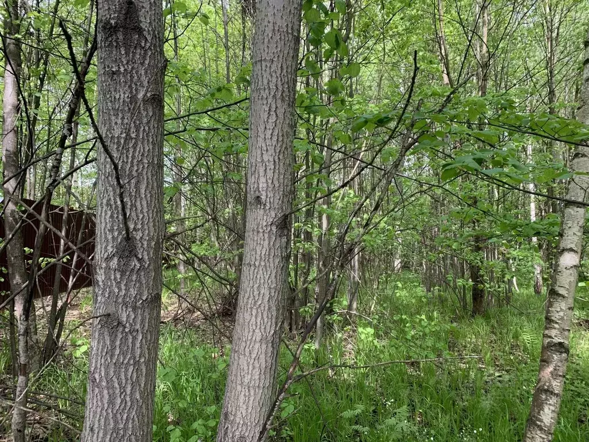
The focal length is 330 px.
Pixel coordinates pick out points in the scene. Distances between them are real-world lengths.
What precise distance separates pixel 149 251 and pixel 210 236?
5.42m

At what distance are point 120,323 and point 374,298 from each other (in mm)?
5422

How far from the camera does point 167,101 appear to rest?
5.89m

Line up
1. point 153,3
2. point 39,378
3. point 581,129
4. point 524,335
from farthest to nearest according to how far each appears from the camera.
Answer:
point 524,335 > point 39,378 > point 581,129 > point 153,3

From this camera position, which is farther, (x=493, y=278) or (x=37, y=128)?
(x=493, y=278)

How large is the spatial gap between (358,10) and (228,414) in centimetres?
492

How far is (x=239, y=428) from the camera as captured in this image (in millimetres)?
1196

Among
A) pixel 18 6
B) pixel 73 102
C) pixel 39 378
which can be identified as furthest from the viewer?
pixel 39 378

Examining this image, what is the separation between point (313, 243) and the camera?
393 centimetres

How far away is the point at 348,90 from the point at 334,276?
445 cm

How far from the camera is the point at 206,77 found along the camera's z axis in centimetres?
336

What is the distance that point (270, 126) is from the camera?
1.21 m

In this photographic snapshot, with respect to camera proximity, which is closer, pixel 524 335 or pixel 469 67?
pixel 524 335

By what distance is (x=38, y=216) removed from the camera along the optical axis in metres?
1.41

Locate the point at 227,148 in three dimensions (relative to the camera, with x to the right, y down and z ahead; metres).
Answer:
(-0.53, -0.57, 2.64)

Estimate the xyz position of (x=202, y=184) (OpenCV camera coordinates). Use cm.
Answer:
(-121, -48, 439)

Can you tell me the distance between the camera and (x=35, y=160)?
3.78 feet

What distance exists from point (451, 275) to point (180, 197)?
5.29m

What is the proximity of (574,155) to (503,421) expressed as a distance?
7.16ft

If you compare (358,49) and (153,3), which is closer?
(153,3)

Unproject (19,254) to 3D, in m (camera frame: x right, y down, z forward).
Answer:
(-2.12, 0.25, 2.58)

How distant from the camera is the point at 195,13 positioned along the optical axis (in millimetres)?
2229

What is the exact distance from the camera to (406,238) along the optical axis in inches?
238
